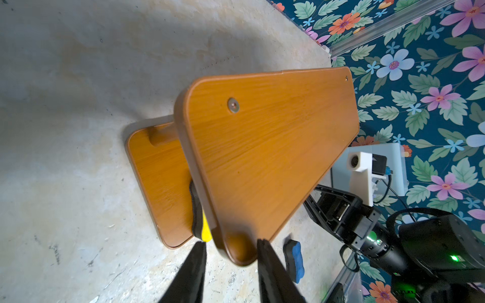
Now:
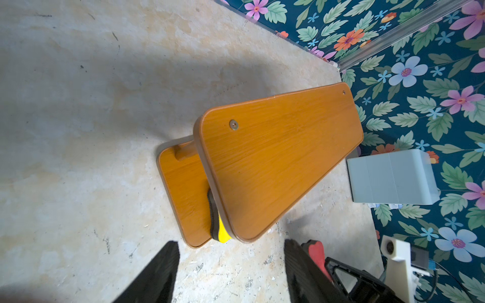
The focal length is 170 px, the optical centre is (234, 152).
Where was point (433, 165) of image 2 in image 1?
[406, 158]
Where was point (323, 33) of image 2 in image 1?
[320, 12]
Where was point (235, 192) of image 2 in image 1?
[232, 201]
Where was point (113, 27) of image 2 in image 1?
out of view
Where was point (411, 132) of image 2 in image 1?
[390, 125]
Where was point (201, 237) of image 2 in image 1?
[182, 235]
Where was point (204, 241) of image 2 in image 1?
[185, 239]
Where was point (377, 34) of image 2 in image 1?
[371, 21]
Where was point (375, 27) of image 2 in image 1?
[371, 12]
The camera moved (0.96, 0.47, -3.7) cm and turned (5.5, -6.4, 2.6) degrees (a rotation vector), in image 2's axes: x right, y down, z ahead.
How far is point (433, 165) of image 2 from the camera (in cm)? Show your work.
In image 1: (406, 158)
Lens distortion: small
Corrected for the turn = (406, 158) rotated by (-5.5, 6.4, -2.6) degrees = (451, 167)
Shift in x = 451 - 433 = 18 px
Pixels from centre = 451 - 234 = 217 px
Depth = (focal length * move right - pixels from centre * move ahead) / shift = (170 * 0.96 - 217 * (-3.7)) / 18 = (163.2 - (-802.9)) / 18 = 966.1 / 18 = 53.7 cm
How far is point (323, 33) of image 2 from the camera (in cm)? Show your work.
In image 1: (320, 12)
Lens distortion: small, but non-square pixels can throw off triangulation
Depth by eye: about 53.3 cm
